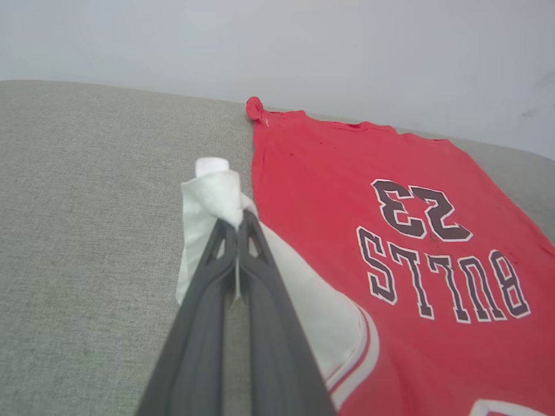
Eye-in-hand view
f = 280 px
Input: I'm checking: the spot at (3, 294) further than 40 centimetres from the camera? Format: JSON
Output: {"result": false}
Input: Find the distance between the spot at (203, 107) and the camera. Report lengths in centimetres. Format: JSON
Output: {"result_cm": 40.9}
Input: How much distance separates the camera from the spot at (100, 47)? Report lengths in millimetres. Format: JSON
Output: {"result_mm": 514}
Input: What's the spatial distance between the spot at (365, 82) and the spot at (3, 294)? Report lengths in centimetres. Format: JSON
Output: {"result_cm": 68.0}
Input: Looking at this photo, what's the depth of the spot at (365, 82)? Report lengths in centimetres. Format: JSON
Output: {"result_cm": 62.8}
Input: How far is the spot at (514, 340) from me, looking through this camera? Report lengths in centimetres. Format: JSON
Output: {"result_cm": 23.6}
